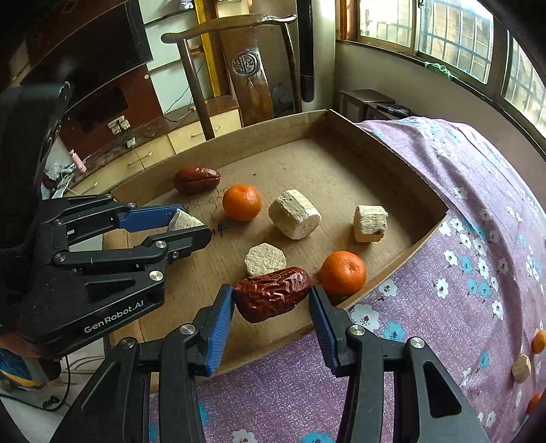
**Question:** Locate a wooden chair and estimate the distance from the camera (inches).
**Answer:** (x=245, y=68), 20.8 inches

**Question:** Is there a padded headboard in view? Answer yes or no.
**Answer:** no

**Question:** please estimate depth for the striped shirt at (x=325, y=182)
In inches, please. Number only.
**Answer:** no striped shirt in this image

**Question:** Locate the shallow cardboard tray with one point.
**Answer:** (x=402, y=170)

